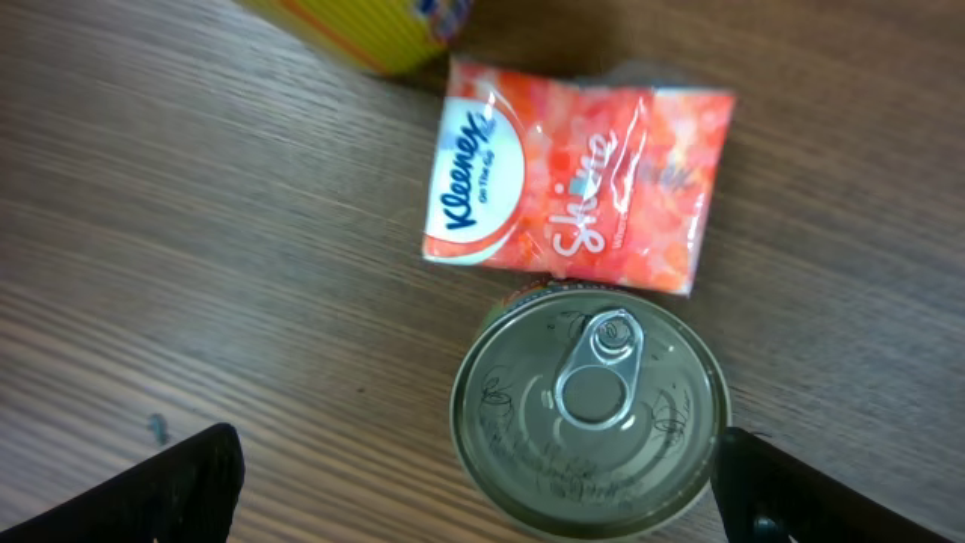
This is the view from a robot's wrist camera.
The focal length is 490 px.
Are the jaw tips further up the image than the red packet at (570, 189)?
no

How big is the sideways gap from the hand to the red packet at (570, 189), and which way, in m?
right 0.023

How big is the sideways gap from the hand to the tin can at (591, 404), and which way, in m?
right 0.030

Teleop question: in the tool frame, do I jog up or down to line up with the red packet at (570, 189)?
up

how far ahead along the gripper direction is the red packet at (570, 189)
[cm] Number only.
4.8

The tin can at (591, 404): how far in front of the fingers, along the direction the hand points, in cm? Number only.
3.0

